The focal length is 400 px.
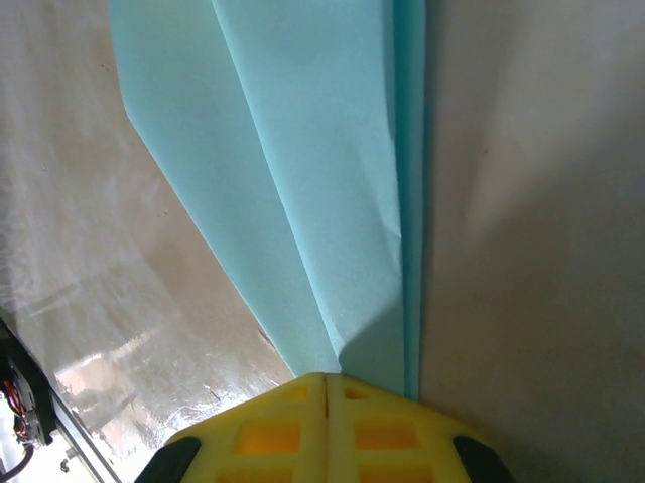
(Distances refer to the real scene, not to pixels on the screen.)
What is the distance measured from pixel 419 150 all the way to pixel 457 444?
4.7cm

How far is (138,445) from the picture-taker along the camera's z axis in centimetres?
19.7

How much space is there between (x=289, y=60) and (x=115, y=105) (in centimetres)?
7.9

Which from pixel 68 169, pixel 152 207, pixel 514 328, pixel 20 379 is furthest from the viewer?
pixel 20 379

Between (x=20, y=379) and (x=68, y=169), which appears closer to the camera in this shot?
(x=68, y=169)

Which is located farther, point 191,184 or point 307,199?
point 191,184

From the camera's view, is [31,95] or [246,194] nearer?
[246,194]

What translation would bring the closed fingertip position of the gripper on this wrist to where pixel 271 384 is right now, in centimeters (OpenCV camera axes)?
(-1.5, 0.3, 1.6)

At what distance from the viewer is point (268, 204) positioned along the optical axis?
92mm

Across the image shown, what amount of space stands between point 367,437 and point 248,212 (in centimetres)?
5.6

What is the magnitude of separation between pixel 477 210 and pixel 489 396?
0.033 m

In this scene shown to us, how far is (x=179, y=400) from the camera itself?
5.96 inches

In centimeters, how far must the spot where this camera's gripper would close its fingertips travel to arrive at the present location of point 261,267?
3.4

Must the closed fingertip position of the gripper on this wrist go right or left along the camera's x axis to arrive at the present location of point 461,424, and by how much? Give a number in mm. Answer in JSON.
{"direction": "right", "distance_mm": 23}

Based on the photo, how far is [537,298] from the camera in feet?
0.193

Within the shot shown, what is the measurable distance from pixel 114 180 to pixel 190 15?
7.2 centimetres

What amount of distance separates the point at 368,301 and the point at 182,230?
0.066 m

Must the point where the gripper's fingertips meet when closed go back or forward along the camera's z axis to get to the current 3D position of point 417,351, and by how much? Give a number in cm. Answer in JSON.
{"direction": "back", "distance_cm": 1.8}

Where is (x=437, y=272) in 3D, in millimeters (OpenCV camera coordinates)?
(20, 5, 68)

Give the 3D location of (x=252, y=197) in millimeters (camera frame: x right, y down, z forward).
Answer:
(-17, -12, 95)

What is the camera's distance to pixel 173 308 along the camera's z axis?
5.32 inches

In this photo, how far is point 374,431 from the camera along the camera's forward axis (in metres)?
0.072

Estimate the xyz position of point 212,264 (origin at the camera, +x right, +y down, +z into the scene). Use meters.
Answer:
(-0.031, 0.005, 0.113)

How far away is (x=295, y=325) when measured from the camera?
0.317 ft

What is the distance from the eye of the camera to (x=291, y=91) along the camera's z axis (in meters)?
0.078

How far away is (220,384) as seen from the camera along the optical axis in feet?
0.419

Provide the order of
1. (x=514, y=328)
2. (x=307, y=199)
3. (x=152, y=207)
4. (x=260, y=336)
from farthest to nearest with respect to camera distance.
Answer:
1. (x=152, y=207)
2. (x=260, y=336)
3. (x=307, y=199)
4. (x=514, y=328)
